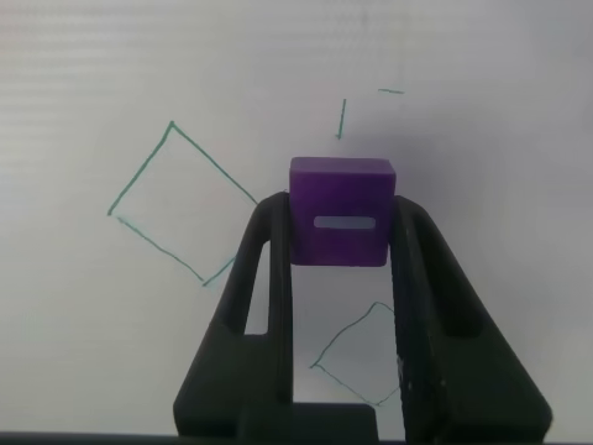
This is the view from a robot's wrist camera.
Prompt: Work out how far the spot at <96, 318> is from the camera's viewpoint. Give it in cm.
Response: That's 18cm.

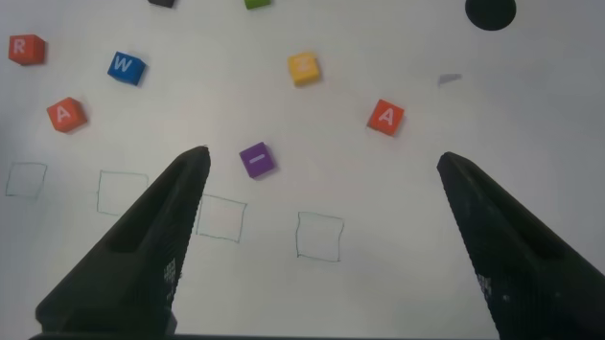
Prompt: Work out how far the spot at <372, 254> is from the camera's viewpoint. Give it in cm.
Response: That's 34cm.

